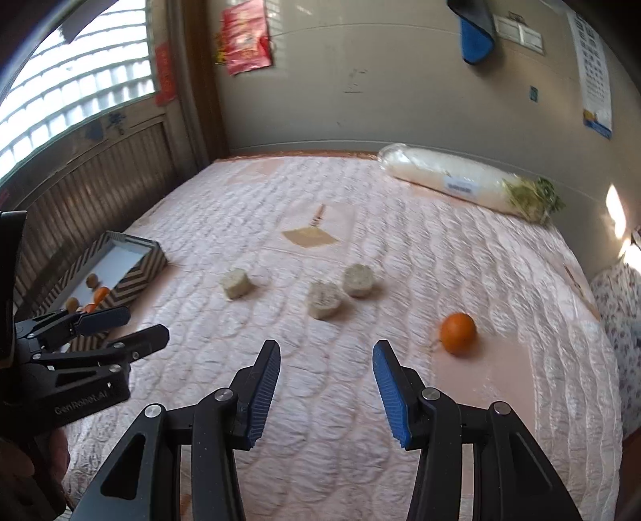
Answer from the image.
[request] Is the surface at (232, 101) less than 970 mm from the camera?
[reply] yes
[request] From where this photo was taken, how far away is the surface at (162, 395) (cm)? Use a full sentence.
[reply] The surface at (162, 395) sits 16.5 cm from the camera.
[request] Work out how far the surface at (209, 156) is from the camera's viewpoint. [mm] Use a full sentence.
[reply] The estimated depth of the surface at (209, 156) from the camera is 710 mm.
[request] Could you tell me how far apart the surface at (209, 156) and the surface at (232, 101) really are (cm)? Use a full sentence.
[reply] A straight line from the surface at (209, 156) to the surface at (232, 101) would be 21.7 cm long.
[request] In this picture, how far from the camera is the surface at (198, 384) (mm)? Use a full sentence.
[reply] The z-distance from the camera to the surface at (198, 384) is 175 mm.
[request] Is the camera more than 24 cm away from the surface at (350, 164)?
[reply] yes
